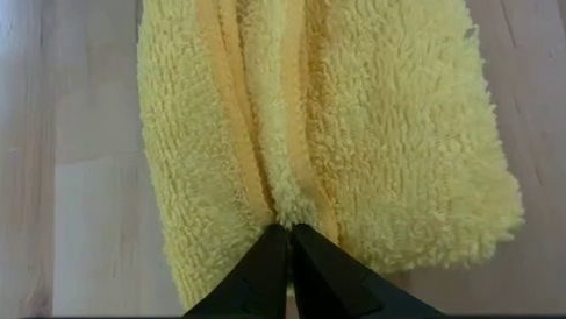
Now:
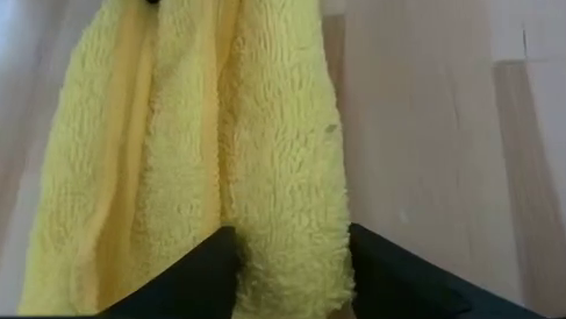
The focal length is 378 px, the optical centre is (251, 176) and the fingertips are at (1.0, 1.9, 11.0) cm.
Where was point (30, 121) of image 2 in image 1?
[51, 106]
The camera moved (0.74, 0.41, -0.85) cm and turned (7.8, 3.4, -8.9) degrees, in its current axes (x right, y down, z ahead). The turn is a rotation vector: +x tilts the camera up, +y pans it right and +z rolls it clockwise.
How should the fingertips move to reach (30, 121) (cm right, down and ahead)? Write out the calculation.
Match in image 1: (51, 106)
Lens distortion: small
With the camera's turn undone = (51, 106) rotated by (-7.8, -3.4, 8.9) degrees = (36, 125)
Shift in x = 36 - 30 = 6 px, too small to triangulate
Depth: about 17.7 cm
Right of the camera: about -10.5 cm
Down from the camera: about -2.6 cm
Offset = (right, down, depth) - fingertips = (-10.5, -2.6, 17.7) - (1.0, 1.9, 11.0) = (-11.5, -4.5, 6.7) cm
Between the fingers? no
